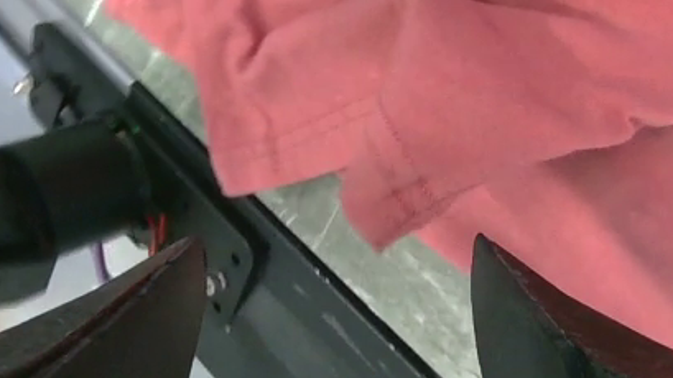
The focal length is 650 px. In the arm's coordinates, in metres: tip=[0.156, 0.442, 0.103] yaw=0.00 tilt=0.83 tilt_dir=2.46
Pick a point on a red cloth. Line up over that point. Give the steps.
Red cloth: pixel (519, 5)
Spot straight below the gripper: (423, 205)
Offset right in the image ≈ -0.004 m
Offset up in the image ≈ 0.047 m
Image right, in the arm's axes = (cos(yaw), sin(yaw)) = (cos(0.00), sin(0.00)) = (1.000, 0.000)
Image up, in the arm's axes = (-sin(yaw), cos(yaw)) = (0.000, 1.000)
Move = offset right * image right + offset up * image up = -0.004 * (1.000, 0.000) + 0.047 * (0.000, 1.000) = (-0.004, 0.047) m
New position = tip + move = (0.156, 0.442) + (-0.004, 0.047) = (0.152, 0.489) m
Distance to move = sqrt((-0.004)^2 + 0.047^2) = 0.047 m
Lined up before moving (within 0.02 m)? 0.047 >= 0.02, so no
